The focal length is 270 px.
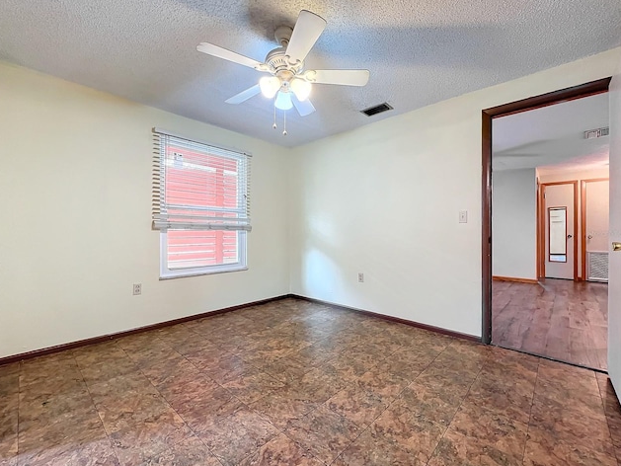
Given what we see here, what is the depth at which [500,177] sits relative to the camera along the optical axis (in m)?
5.92

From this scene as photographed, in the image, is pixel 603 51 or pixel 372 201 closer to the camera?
pixel 603 51

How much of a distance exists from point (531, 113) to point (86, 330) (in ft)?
16.2

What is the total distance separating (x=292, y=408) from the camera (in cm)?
157

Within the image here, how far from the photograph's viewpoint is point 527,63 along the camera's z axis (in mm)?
2105

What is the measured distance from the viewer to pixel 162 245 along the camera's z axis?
2.94m

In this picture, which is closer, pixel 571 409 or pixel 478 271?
pixel 571 409

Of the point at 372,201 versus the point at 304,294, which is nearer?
the point at 372,201

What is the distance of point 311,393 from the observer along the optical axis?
172 centimetres

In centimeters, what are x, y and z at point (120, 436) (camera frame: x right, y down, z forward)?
(-94, 101, 135)

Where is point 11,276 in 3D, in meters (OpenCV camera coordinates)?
(-2.32, 0.34, 2.11)

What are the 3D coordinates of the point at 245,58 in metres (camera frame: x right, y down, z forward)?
(-0.37, -1.00, 1.57)

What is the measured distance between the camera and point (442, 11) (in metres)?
1.59

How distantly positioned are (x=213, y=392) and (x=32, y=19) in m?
2.54

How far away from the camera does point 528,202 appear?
5.57 metres

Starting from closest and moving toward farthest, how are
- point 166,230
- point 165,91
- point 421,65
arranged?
point 421,65 → point 165,91 → point 166,230

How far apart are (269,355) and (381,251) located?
5.62 ft

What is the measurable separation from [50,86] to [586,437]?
4251mm

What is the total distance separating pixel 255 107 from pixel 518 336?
3.41 m

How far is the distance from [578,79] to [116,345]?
4341 mm

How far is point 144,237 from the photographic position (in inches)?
111

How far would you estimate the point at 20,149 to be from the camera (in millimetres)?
2152

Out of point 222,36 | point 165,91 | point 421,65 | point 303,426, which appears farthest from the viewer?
point 165,91
